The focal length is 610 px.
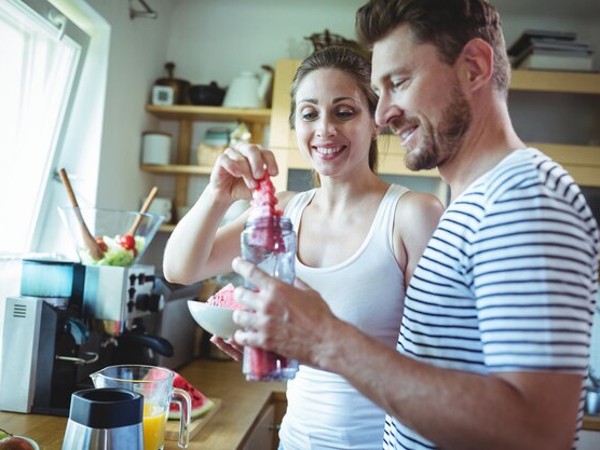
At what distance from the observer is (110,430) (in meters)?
0.94

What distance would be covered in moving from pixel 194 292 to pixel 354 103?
157 centimetres

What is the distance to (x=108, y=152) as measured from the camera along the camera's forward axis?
246cm

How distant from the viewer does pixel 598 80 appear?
265 centimetres

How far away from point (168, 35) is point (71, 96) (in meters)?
0.99

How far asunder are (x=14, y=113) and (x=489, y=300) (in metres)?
1.82

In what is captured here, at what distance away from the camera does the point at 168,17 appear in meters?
3.07

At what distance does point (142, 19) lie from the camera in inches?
106

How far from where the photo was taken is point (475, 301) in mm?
742

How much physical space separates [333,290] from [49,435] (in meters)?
0.76

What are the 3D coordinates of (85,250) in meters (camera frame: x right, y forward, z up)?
(-0.64, 1.80, -0.08)

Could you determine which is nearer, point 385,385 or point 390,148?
point 385,385

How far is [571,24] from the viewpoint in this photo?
303 centimetres

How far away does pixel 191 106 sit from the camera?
9.47 ft

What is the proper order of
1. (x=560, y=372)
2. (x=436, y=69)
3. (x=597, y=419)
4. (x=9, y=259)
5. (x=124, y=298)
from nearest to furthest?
(x=560, y=372)
(x=436, y=69)
(x=124, y=298)
(x=9, y=259)
(x=597, y=419)

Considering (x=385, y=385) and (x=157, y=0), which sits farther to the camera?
(x=157, y=0)

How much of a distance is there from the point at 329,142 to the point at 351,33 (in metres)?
2.01

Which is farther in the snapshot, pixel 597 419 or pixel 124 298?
pixel 597 419

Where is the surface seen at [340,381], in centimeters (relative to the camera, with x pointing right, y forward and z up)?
(8, 113, -29)

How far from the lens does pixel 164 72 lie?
3.07 metres

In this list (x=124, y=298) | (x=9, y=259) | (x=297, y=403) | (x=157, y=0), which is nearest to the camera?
(x=297, y=403)

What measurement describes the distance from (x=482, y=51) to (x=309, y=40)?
221 cm

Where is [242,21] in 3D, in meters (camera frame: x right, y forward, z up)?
(-0.30, 3.12, 1.05)
